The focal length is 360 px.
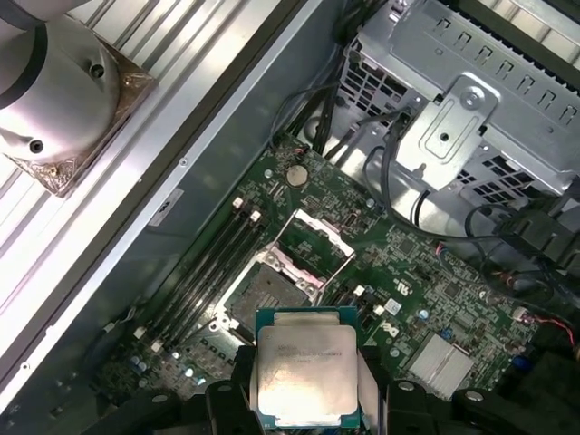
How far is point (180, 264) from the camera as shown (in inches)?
13.39

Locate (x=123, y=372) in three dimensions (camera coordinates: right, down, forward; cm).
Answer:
(-15.4, 14.2, 33.4)

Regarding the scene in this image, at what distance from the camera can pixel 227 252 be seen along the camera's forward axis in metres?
0.339

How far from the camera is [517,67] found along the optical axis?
26.5 centimetres

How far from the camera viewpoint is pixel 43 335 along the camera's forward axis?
191 mm

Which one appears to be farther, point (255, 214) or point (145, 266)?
point (255, 214)

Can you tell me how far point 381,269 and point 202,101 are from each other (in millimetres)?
224

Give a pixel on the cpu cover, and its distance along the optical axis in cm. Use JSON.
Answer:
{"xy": [314, 241], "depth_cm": 34.0}

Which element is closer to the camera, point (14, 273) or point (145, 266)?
point (145, 266)

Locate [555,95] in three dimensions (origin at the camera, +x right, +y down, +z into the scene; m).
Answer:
(0.198, -0.093, 0.264)

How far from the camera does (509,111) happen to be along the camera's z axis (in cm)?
26.3

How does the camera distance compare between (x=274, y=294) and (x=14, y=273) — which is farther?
(x=14, y=273)

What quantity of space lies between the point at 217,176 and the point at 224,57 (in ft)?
0.547

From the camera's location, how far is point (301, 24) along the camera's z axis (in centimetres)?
20.1

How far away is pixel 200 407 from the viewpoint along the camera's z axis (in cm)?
10.7

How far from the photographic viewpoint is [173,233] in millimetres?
280

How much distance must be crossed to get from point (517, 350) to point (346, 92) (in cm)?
28.7

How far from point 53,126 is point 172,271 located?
0.170 metres
